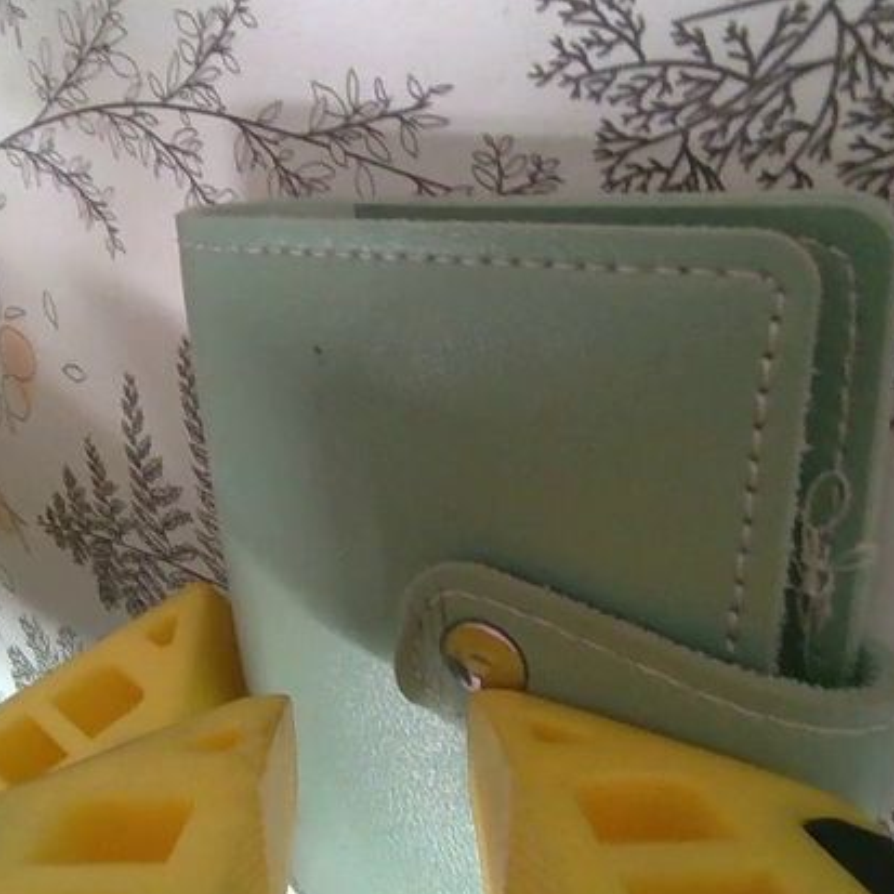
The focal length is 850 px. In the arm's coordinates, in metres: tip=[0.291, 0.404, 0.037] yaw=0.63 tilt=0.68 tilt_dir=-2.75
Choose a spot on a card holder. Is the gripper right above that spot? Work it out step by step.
Card holder: pixel (544, 434)
Going straight down, the gripper lands at: (411, 709)
Offset right in the picture ≈ 0.014 m
Offset up in the picture ≈ 0.036 m
Picture right, in the arm's axes = (cos(yaw), sin(yaw)) = (cos(0.63), sin(0.63)) = (0.808, 0.589)
Picture up, in the arm's axes = (-sin(yaw), cos(yaw)) = (-0.589, 0.808)
Move = offset right × picture right + offset up × picture up = 0.014 × (0.808, 0.589) + 0.036 × (-0.589, 0.808) = (-0.010, 0.037) m
Goal = tip + move = (0.291, 0.404) + (-0.010, 0.037) = (0.281, 0.441) m
Distance to move = √((-0.010)² + 0.037²) = 0.038 m
Lined up (within 0.02 m)? 0.038 ≥ 0.02, so no
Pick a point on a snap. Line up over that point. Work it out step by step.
Snap: pixel (483, 648)
Going straight down, the gripper lands at: (411, 709)
Offset right in the picture ≈ 0.009 m
Offset up in the picture ≈ 0.012 m
Picture right, in the arm's axes = (cos(yaw), sin(yaw)) = (cos(0.63), sin(0.63)) = (0.808, 0.589)
Picture up, in the arm's axes = (-sin(yaw), cos(yaw)) = (-0.589, 0.808)
Move = offset right × picture right + offset up × picture up = 0.009 × (0.808, 0.589) + 0.012 × (-0.589, 0.808) = (0.000, 0.015) m
Goal = tip + move = (0.291, 0.404) + (0.000, 0.015) = (0.291, 0.419) m
Distance to move = √(0.000² + 0.015²) = 0.015 m
Lined up to begin with (within 0.02 m)? 0.015 < 0.02, so yes
